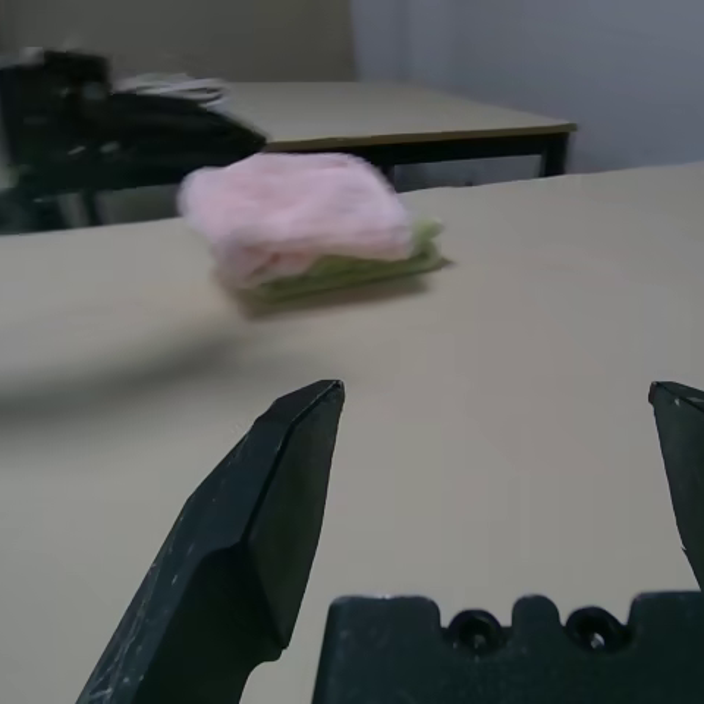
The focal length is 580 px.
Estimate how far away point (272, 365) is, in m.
0.372
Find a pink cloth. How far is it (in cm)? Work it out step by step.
Position in the image: (270, 211)
Edges: (195, 230), (394, 195)
Size in pixels = √((394 - 195)² + (230 - 195)²) = 202 px
Physical size ≈ 16.1 cm
Depth = focal length × physical size / size in pixels = 580 × 16.1 / 202 = 46.2 cm
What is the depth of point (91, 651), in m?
0.201
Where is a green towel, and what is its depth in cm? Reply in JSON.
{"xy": [332, 272], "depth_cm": 48.6}
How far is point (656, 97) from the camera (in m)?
1.393
